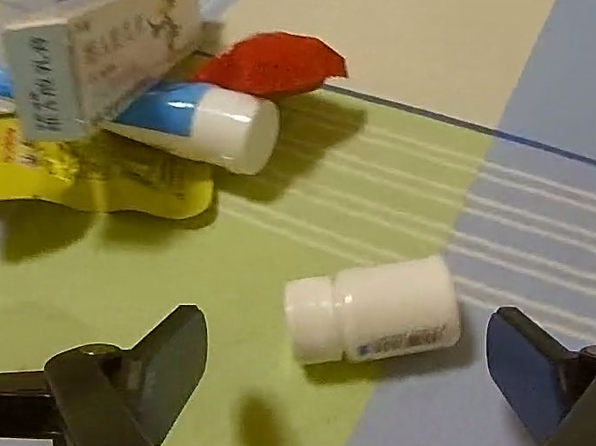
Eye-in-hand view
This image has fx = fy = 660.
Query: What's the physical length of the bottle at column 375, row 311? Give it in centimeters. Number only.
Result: 4.8
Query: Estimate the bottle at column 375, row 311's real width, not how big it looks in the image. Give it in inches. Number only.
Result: 1.1
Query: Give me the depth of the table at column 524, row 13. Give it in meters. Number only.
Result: 0.308
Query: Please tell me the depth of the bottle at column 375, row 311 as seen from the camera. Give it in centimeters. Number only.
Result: 17.8
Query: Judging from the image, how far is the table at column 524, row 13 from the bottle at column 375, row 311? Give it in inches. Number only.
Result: 7.5
